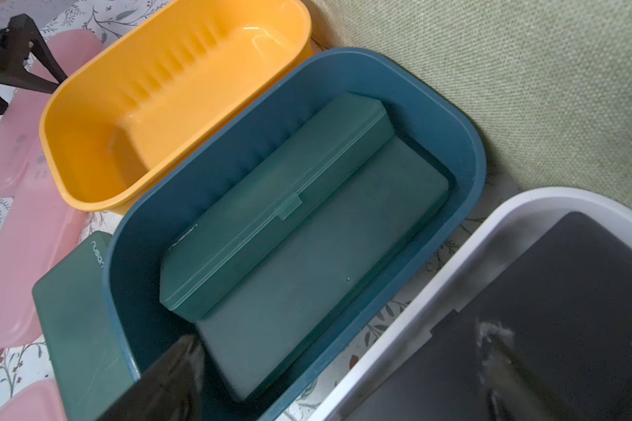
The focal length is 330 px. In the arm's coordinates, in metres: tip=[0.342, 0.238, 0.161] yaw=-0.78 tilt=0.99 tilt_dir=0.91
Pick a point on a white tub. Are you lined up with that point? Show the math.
White tub: pixel (381, 355)
Spot straight below the gripper: (370, 362)
Gap right in the picture ≈ 0.006 m
Gap up in the picture ≈ 0.003 m
Picture right, in the arm's axes = (cos(yaw), sin(yaw)) = (cos(-0.78), sin(-0.78)) = (0.711, -0.703)
Picture up, in the arm's axes = (-sin(yaw), cos(yaw)) = (0.703, 0.711)
Move = gap right × picture right + gap up × picture up = 0.006 × (0.711, -0.703) + 0.003 × (0.703, 0.711) = (0.006, -0.002) m
Target = tip + move = (0.342, 0.238) + (0.006, -0.002) = (0.348, 0.236) m
Length of the move = √(0.006² + (-0.002)²) = 0.006 m
Lined up (within 0.02 m)? 0.006 < 0.02, so yes
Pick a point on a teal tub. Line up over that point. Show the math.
Teal tub: pixel (455, 116)
Spot straight below the gripper: (370, 362)
Gap right in the picture ≈ 0.061 m
Gap up in the picture ≈ 0.132 m
Picture right, in the arm's axes = (cos(yaw), sin(yaw)) = (cos(-0.78), sin(-0.78)) = (0.711, -0.703)
Picture up, in the arm's axes = (-sin(yaw), cos(yaw)) = (0.703, 0.711)
Move = gap right × picture right + gap up × picture up = 0.061 × (0.711, -0.703) + 0.132 × (0.703, 0.711) = (0.136, 0.051) m
Target = tip + move = (0.342, 0.238) + (0.136, 0.051) = (0.478, 0.289) m
Length of the move = √(0.136² + 0.051²) = 0.145 m
Lined up already (within 0.02 m)? 0.145 ≥ 0.02, so no
